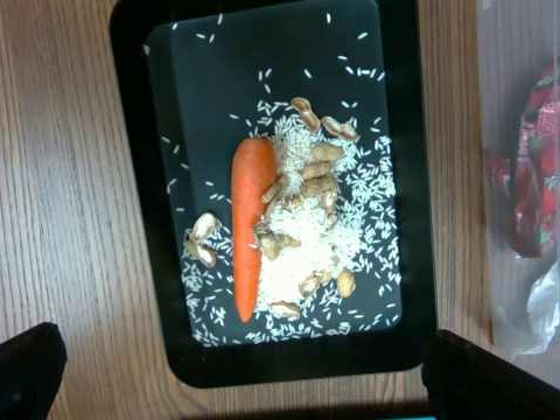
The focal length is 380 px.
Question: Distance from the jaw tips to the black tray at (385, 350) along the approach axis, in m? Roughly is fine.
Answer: about 0.15 meters

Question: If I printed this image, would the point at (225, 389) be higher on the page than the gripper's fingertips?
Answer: no

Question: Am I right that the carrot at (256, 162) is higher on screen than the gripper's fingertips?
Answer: yes

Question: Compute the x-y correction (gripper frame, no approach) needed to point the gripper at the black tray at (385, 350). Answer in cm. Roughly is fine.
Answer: right by 11 centimeters / down by 15 centimeters

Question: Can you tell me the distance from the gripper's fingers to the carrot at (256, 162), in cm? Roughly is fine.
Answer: about 17 centimeters

